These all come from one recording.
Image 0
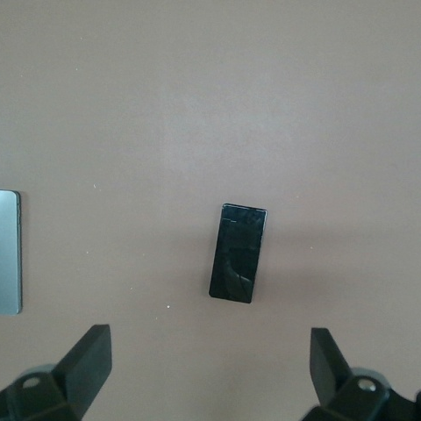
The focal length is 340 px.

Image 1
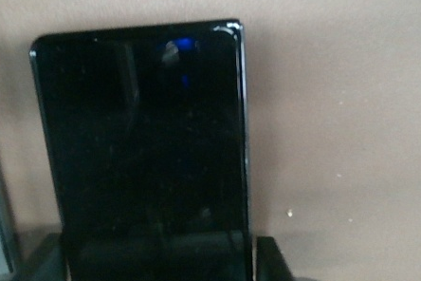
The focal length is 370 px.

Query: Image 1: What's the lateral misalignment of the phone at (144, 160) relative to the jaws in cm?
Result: left by 0.4
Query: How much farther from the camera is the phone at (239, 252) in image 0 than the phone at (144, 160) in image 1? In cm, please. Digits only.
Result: 43.0
